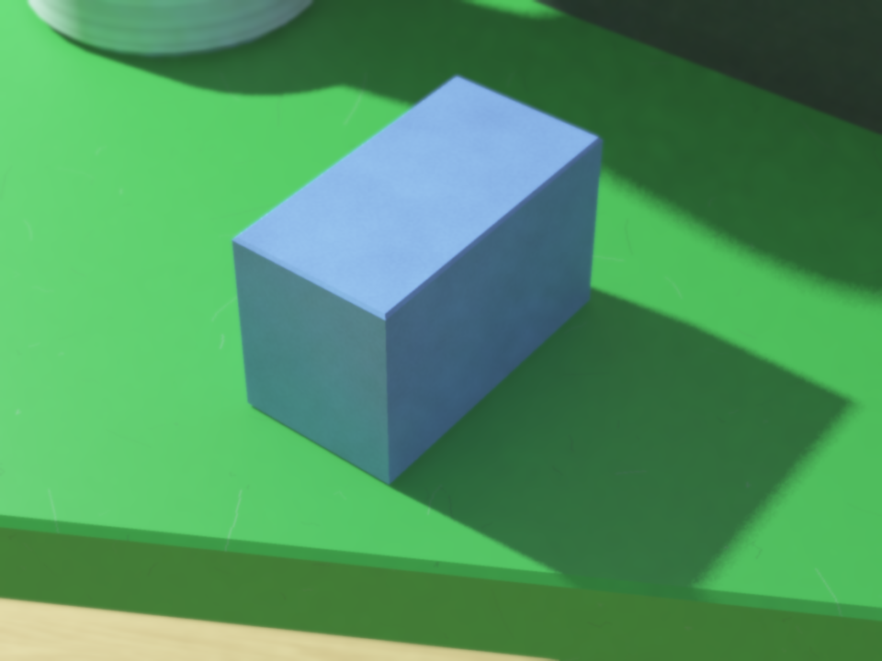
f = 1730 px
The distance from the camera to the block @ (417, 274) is 37.2 centimetres.
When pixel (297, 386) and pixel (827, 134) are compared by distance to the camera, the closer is pixel (297, 386).
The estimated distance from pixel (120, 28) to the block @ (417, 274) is 19.0 centimetres.
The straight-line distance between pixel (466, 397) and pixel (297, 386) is 4.1 centimetres.
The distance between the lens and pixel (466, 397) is 40.9 centimetres.
